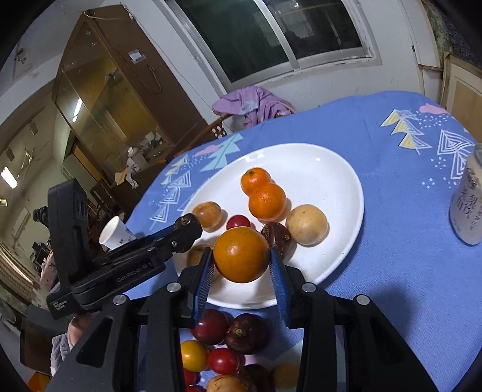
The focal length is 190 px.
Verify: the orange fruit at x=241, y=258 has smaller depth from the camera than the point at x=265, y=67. yep
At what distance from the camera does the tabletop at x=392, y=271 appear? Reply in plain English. Estimated at 12.5 cm.
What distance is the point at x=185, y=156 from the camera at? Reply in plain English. Roughly 59.1 cm.
